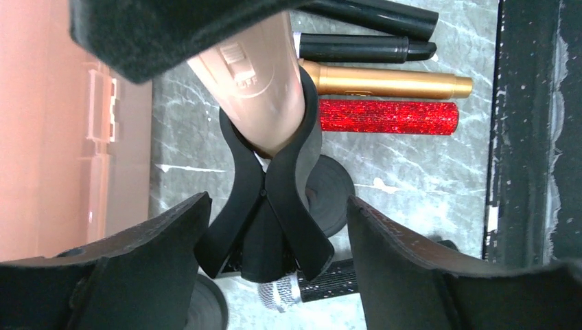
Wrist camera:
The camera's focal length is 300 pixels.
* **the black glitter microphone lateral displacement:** Right 0.1 cm.
